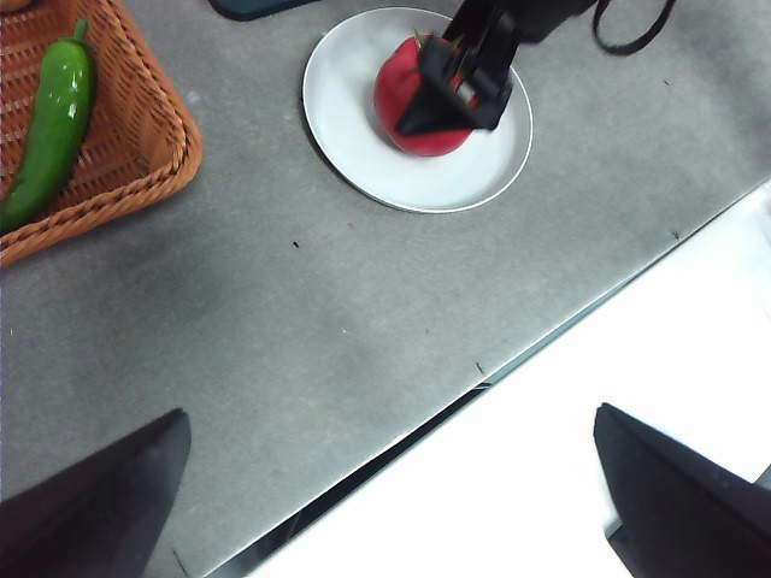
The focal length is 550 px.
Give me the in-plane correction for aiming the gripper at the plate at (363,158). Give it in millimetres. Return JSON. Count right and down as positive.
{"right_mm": -25, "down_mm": -19}
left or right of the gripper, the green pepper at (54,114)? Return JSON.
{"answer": "left"}
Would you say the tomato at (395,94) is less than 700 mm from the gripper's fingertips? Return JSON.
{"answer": true}
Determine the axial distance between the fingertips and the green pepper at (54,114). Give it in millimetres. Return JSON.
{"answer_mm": 250}
